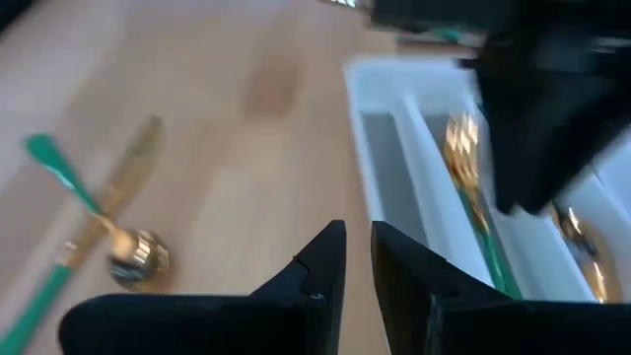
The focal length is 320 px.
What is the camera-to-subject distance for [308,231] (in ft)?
0.762

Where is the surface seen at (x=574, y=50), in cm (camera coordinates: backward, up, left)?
(-11.5, 4.7, -9.3)

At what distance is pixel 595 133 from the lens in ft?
0.446

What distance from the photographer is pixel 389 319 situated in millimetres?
84

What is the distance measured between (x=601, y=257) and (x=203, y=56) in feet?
1.210

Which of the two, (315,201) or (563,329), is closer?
(563,329)

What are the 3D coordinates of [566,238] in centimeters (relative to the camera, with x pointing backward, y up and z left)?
(-21.9, -4.0, -17.2)

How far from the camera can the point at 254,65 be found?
316 mm

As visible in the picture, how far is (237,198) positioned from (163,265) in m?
0.067

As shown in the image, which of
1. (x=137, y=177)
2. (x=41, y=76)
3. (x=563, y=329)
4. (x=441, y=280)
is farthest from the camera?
(x=41, y=76)

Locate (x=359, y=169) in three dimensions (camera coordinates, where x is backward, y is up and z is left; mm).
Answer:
(-264, 9, -34)

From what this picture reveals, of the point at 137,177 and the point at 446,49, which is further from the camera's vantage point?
the point at 446,49

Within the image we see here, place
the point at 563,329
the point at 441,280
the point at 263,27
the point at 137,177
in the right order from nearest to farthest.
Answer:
the point at 563,329
the point at 441,280
the point at 137,177
the point at 263,27

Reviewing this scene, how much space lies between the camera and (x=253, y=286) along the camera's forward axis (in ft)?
0.686

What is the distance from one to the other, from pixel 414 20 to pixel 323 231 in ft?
0.237

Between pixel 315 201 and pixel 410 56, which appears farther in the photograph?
pixel 410 56

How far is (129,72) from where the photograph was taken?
0.968 feet

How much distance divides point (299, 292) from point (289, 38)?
333 millimetres

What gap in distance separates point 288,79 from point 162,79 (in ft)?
0.383

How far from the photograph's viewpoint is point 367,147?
27.2 cm

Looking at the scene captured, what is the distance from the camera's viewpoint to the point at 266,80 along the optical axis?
0.307m

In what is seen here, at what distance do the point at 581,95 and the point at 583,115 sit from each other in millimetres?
11

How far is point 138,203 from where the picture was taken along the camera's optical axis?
23.0 cm
